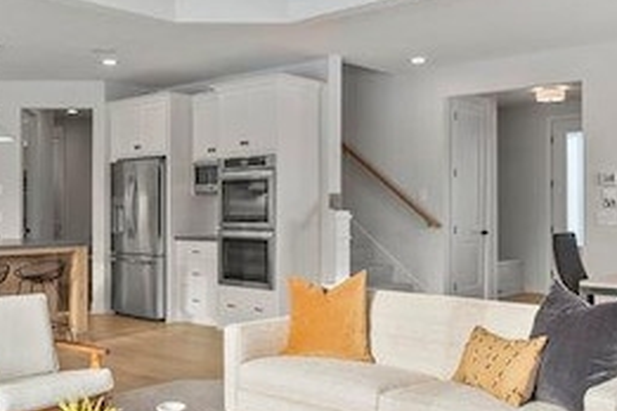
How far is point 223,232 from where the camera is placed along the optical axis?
7537mm

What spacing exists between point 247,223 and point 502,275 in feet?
12.7

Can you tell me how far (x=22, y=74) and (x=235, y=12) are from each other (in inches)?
134

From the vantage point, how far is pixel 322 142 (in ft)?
24.5

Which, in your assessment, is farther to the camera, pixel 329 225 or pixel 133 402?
pixel 329 225

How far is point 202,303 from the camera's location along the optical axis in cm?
773

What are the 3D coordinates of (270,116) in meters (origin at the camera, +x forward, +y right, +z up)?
(7.22, -0.37, 0.82)

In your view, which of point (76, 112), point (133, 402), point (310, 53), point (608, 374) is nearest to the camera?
point (608, 374)

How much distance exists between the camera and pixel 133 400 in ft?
15.3

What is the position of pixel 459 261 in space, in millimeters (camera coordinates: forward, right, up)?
(8376, 1579, -592)

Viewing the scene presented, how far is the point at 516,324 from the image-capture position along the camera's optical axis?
11.5 ft

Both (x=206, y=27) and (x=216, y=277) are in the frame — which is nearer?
(x=206, y=27)

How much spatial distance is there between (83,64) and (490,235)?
187 inches

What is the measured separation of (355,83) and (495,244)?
2.39 metres

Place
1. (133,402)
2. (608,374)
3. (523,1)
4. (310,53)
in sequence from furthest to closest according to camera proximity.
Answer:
(310,53) → (523,1) → (133,402) → (608,374)

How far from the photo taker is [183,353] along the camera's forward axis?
6.18 m

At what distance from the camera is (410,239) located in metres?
8.46

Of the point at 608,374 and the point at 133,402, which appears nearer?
the point at 608,374

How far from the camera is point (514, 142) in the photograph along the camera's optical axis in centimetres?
1035

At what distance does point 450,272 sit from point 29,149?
225 inches

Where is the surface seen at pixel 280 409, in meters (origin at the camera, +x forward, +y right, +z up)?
(3.61, -0.14, -0.95)

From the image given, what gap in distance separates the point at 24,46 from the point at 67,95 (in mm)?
1825

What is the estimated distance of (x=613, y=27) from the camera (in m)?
6.39
